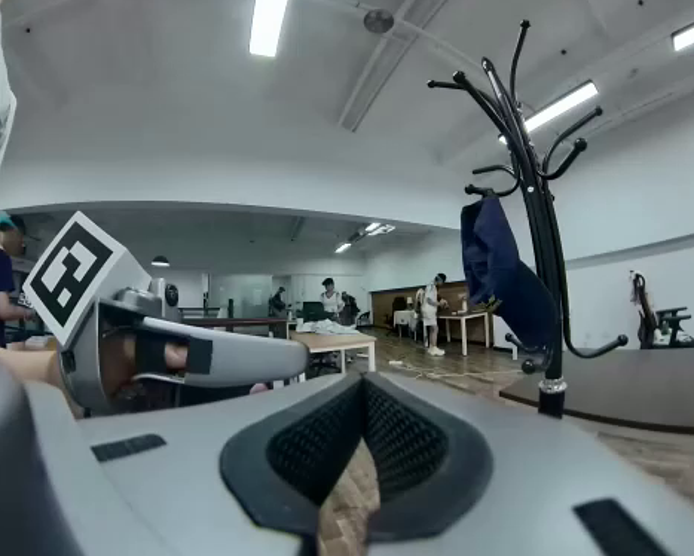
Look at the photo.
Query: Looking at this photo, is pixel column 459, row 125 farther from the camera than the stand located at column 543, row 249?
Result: Yes.
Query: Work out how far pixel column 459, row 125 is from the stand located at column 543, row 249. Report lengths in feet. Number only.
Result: 10.5
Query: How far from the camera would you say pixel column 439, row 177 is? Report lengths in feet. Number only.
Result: 10.6
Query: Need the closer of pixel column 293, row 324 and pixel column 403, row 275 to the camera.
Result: pixel column 293, row 324
